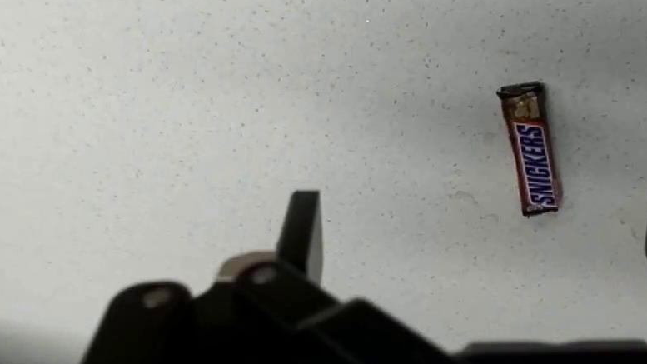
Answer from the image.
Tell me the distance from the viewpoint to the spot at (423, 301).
About 58.6 cm.

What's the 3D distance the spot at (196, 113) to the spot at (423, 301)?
Somewhere around 27.4 cm.

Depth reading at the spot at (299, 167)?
54.3 cm from the camera.

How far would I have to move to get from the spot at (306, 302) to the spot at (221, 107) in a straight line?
That's roughly 44.2 cm.

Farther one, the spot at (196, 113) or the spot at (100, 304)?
That would be the spot at (100, 304).

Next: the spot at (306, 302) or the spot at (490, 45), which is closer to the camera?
That's the spot at (306, 302).

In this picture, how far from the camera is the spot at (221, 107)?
It's about 53.4 cm away.

